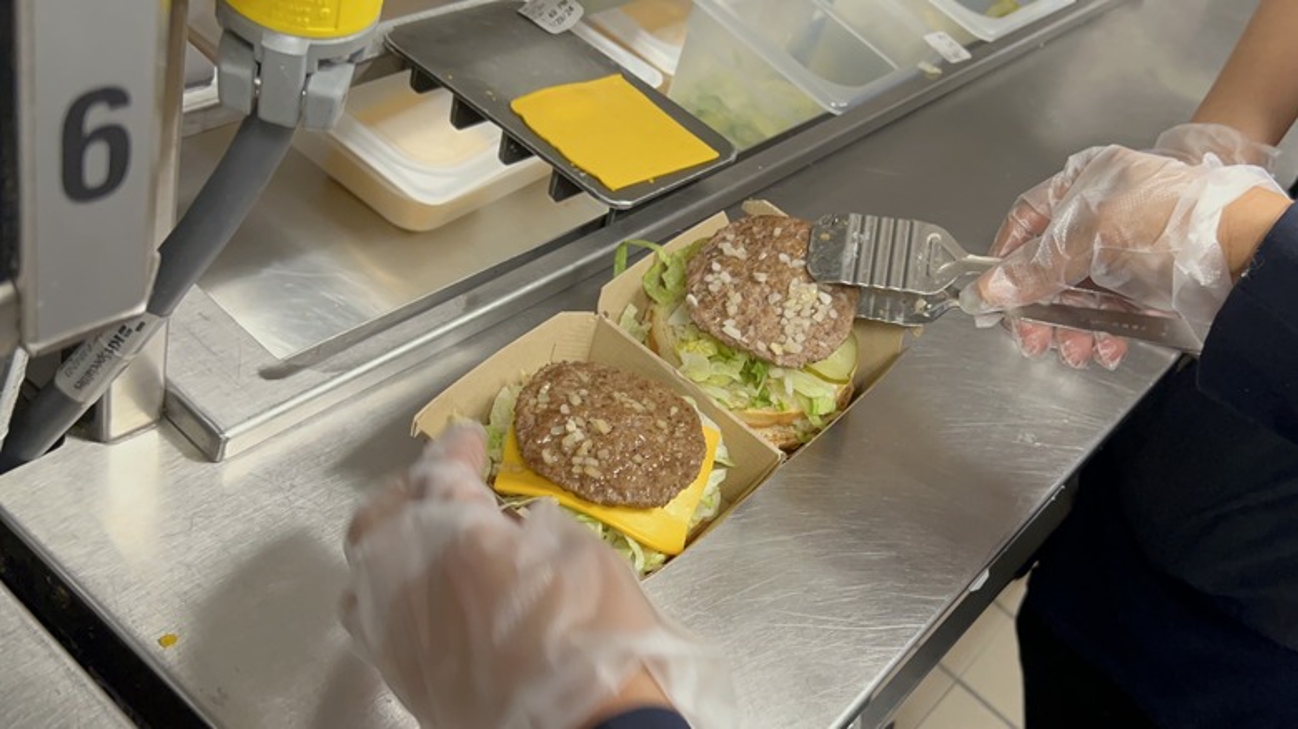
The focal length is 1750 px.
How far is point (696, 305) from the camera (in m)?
0.90
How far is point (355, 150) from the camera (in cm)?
94.2
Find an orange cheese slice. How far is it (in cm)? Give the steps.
Location: (618, 518)
Endpoints: (496, 478), (693, 513)
Size in pixels = √((693 − 496)² + (513 − 478)²) = 200 px
Physical size ≈ 9.3 cm
Distance = focal length × physical size ÷ size in pixels = 1750 × 9.3 ÷ 200 = 81.4 cm
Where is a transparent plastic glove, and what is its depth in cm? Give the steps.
Location: (1117, 243)
Endpoints: (961, 300), (1277, 187)
Size in pixels = √((1277 − 961)² + (300 − 187)²) = 336 px
Physical size ≈ 17.0 cm
Distance = focal length × physical size ÷ size in pixels = 1750 × 17.0 ÷ 336 = 88.5 cm
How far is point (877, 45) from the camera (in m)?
1.19
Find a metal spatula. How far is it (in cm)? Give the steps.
Location: (941, 273)
Endpoints: (811, 243), (1200, 347)
Size in pixels = √((1200 − 811)² + (347 − 243)²) = 403 px
Physical size ≈ 20.8 cm
Distance = focal length × physical size ÷ size in pixels = 1750 × 20.8 ÷ 403 = 90.3 cm
